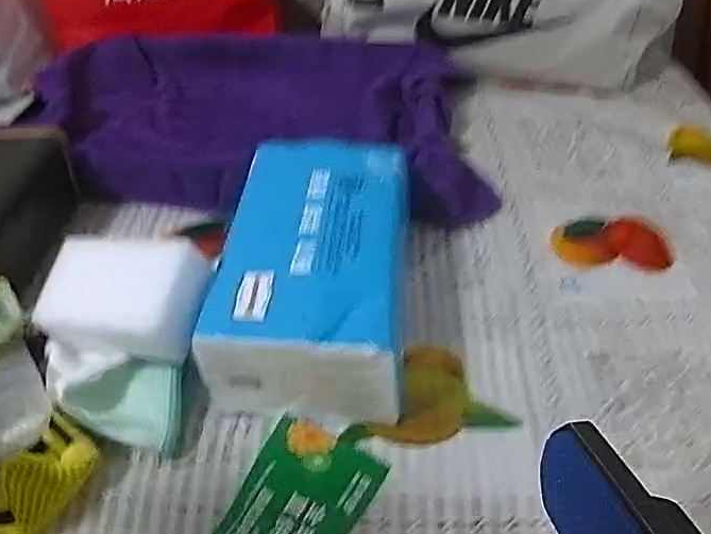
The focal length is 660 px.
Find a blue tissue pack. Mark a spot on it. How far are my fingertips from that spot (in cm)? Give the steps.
Where the fingertips would meet: at (270, 415), depth ~ 12.9 cm
Blue tissue pack: at (310, 279), depth ~ 29.3 cm
Forward = object depth - fingertip depth = 29.3 - 12.9 = 16.4 cm
Right of the fingertips ~ 1.9 cm
Down from the fingertips ~ -1.7 cm
Distance = sqrt(forward**2 + right**2 + down**2) = sqrt(16.4**2 + 1.9**2 + (-1.7)**2) = 16.6 cm
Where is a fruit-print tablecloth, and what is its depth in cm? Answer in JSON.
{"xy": [676, 428], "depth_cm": 26.4}
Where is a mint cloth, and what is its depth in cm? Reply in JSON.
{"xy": [130, 401], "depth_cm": 30.4}
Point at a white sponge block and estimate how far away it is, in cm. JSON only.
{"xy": [124, 295], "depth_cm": 29.3}
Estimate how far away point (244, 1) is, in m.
0.586
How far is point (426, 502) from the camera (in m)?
0.260
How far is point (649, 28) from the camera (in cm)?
50.5
